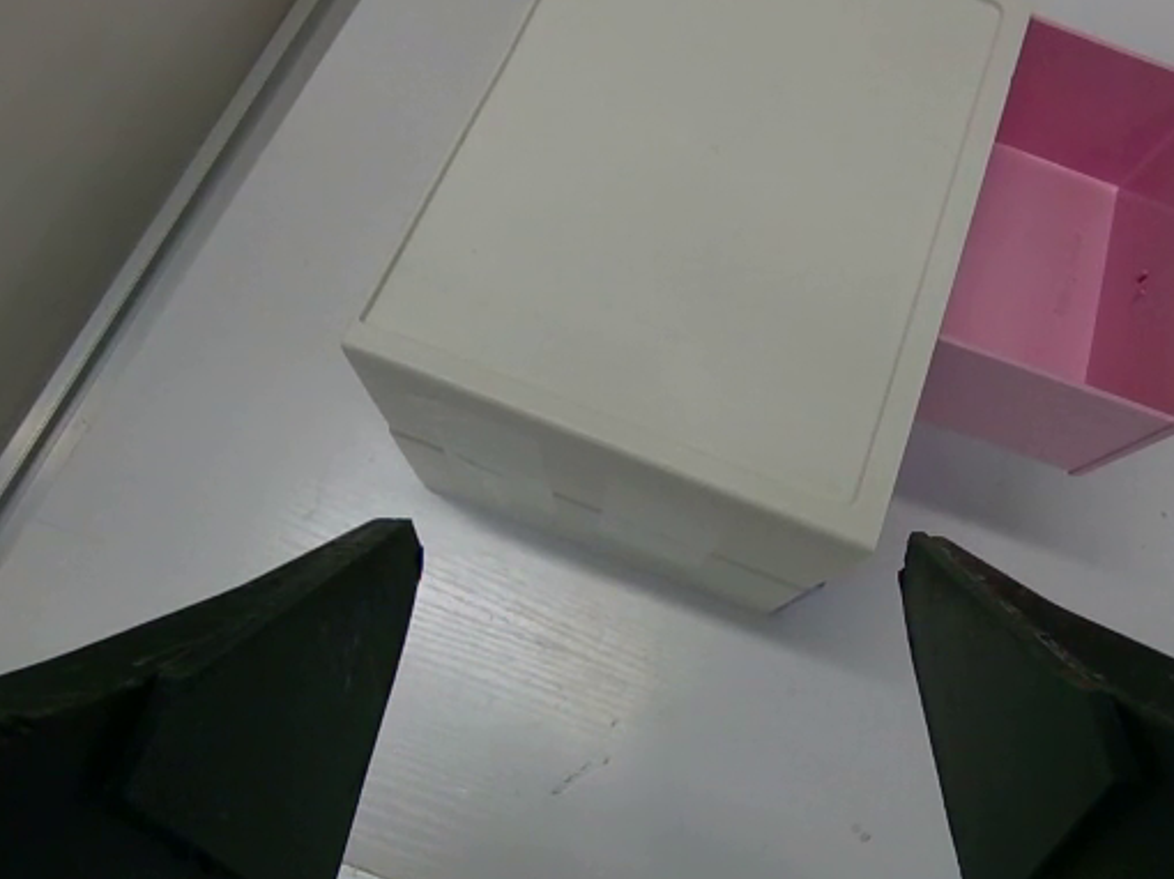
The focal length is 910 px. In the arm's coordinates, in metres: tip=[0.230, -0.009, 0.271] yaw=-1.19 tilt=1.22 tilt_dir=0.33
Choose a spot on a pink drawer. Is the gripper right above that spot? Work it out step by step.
Pink drawer: at (1071, 348)
Where the gripper would land: (593, 681)
Offset right in the picture ≈ 0.191 m
Offset up in the picture ≈ 0.133 m
Picture right, in the arm's axes = (cos(yaw), sin(yaw)) = (cos(-1.19), sin(-1.19)) = (0.372, -0.928)
Picture up, in the arm's axes = (-sin(yaw), cos(yaw)) = (0.928, 0.372)
Move = offset right × picture right + offset up × picture up = 0.191 × (0.372, -0.928) + 0.133 × (0.928, 0.372) = (0.194, -0.128) m
Target = tip + move = (0.230, -0.009) + (0.194, -0.128) = (0.424, -0.137) m
Distance to move = √(0.194² + (-0.128)²) = 0.232 m
Lined up (within 0.02 m)? 0.232 ≥ 0.02, so no
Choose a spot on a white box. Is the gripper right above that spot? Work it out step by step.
White box: at (648, 330)
Where the gripper would land: (593, 681)
Offset right in the picture ≈ 0.006 m
Offset up in the picture ≈ 0.091 m
Picture right, in the arm's axes = (cos(yaw), sin(yaw)) = (cos(-1.19), sin(-1.19)) = (0.372, -0.928)
Picture up, in the arm's axes = (-sin(yaw), cos(yaw)) = (0.928, 0.372)
Move = offset right × picture right + offset up × picture up = 0.006 × (0.372, -0.928) + 0.091 × (0.928, 0.372) = (0.087, 0.028) m
Target = tip + move = (0.230, -0.009) + (0.087, 0.028) = (0.317, 0.019) m
Distance to move = √(0.087² + 0.028²) = 0.091 m
Lined up (within 0.02 m)? 0.091 ≥ 0.02, so no
